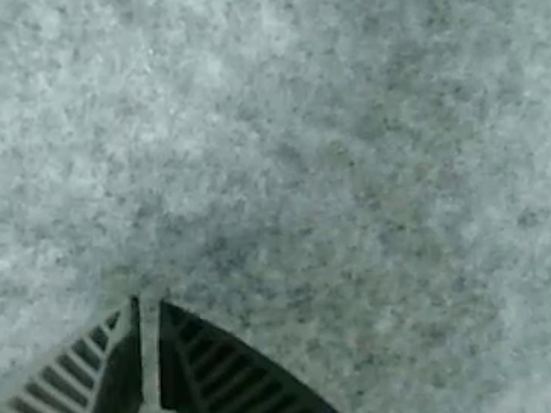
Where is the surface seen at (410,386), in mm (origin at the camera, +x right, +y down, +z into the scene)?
(30, 41, 162)

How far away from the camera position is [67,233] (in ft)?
0.43

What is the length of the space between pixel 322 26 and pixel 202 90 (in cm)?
2.6

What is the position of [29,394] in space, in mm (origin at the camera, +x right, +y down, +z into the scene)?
(-36, 27, 98)

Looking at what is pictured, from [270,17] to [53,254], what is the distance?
62 millimetres

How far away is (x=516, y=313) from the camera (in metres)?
0.16

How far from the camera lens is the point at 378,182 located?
146 millimetres

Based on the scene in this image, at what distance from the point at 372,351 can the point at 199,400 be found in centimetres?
6.5

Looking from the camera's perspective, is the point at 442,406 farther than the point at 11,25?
Yes

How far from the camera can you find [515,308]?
0.535ft

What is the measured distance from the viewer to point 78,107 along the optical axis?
0.412 ft

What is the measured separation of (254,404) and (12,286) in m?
0.06

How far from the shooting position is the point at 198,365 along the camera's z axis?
110 mm

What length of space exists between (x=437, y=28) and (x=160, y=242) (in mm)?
69

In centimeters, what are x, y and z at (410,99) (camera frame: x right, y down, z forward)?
(2.7, -2.2, 14.3)

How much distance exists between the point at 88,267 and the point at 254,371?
4.7cm

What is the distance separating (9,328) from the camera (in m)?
0.14

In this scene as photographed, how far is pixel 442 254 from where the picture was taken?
15.4cm

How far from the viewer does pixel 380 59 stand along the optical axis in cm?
13.8
